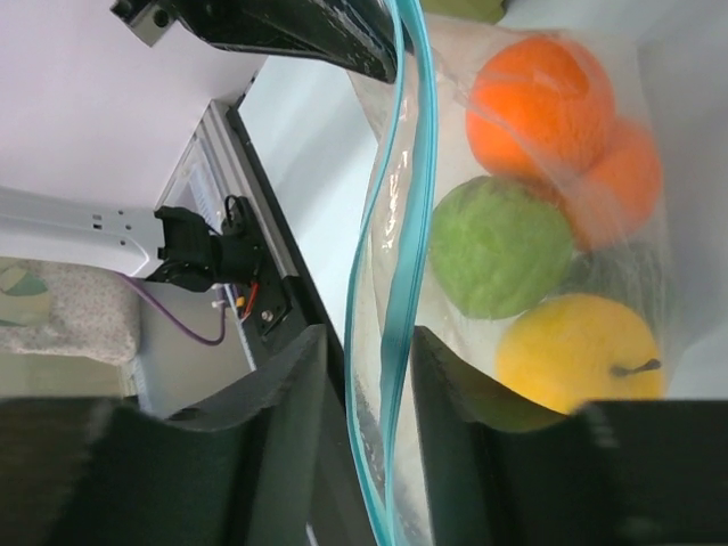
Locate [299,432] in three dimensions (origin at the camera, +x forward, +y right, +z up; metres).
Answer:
(0.102, -0.015, -0.037)

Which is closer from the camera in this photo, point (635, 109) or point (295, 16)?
point (295, 16)

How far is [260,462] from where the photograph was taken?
0.224 ft

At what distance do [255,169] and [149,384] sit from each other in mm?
452

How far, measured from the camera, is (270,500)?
0.076 meters

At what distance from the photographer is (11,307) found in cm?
73.3

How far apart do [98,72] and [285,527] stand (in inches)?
28.93

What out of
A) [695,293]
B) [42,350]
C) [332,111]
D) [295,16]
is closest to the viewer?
[295,16]

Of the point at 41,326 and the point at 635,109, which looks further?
the point at 41,326

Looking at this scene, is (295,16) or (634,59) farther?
(634,59)

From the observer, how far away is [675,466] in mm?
30

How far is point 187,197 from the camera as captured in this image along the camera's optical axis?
756 millimetres

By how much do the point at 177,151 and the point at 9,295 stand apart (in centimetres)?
36.4

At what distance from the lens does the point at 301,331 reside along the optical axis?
12.1 centimetres

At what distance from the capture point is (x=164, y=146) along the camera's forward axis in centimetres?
77.5

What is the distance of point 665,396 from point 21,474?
318 millimetres

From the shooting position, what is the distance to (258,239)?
0.575 metres

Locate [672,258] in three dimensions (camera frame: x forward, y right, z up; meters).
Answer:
(0.272, 0.192, 0.009)

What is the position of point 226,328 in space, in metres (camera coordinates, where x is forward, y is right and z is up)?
(0.632, -0.195, -0.079)

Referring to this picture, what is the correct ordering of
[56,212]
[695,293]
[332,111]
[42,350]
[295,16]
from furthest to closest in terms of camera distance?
[42,350] > [332,111] > [56,212] > [695,293] > [295,16]

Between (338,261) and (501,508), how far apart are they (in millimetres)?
432

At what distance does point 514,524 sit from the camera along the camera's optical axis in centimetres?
5.8

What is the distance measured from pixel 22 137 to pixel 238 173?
0.340 m
